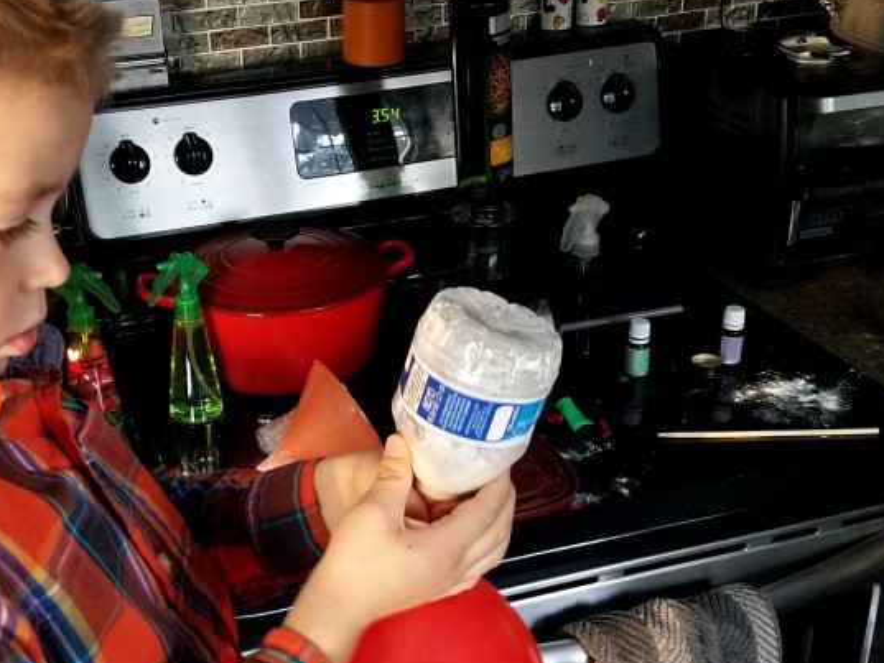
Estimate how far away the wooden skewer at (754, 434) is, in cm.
121.8
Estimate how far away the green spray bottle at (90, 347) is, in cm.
124.3
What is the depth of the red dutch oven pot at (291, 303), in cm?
126.3
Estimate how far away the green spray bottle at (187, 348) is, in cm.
121.1
